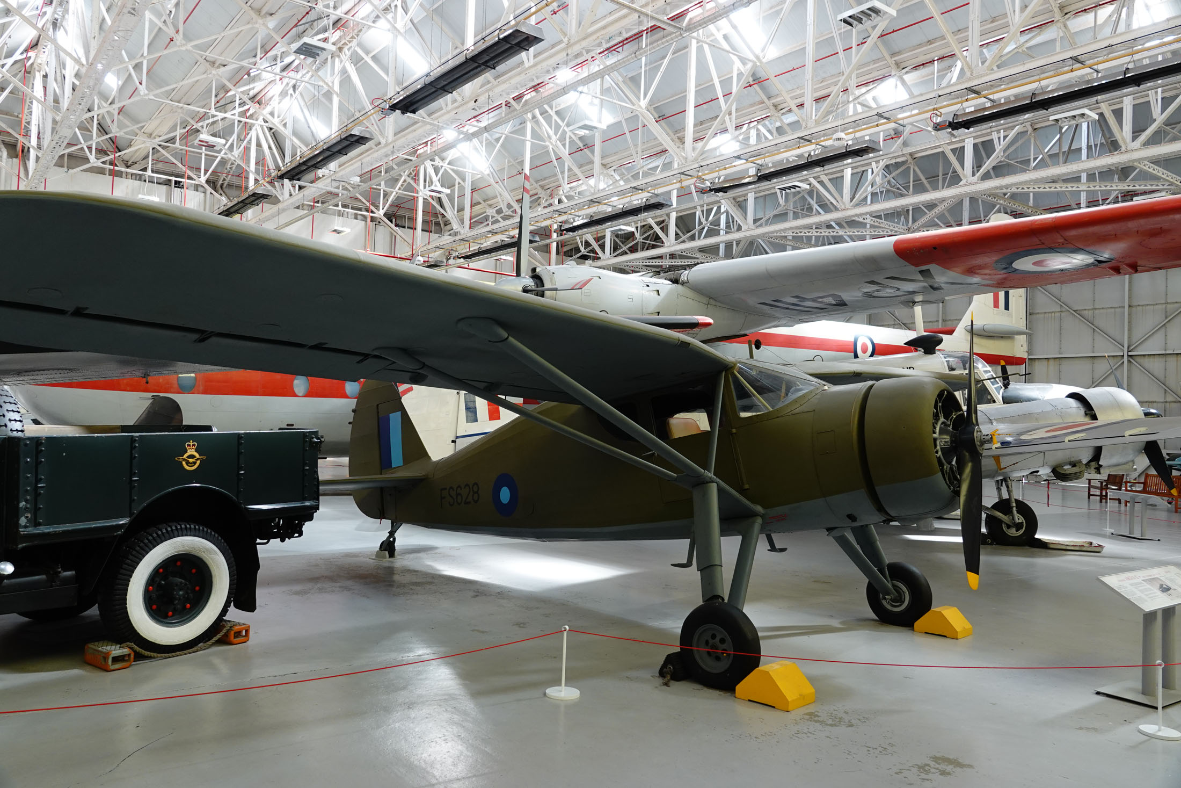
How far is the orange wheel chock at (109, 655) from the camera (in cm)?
478.1
